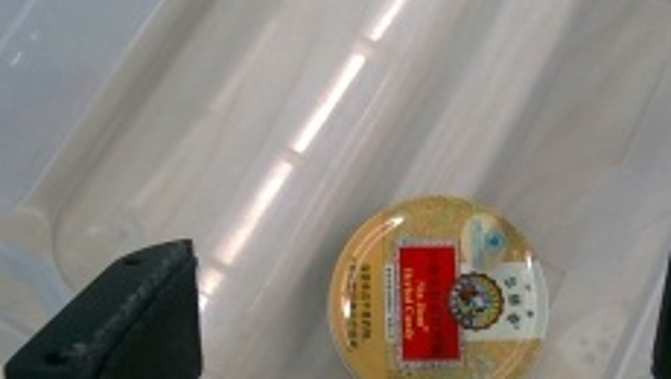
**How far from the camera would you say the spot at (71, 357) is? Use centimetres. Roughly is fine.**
7 centimetres

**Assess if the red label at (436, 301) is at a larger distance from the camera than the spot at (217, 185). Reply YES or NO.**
NO

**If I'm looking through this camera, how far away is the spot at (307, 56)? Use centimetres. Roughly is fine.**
26 centimetres

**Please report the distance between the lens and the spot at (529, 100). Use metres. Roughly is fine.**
0.24 metres

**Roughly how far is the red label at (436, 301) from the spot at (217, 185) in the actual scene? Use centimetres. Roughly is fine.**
10 centimetres

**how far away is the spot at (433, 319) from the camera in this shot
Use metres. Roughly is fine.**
0.20 metres

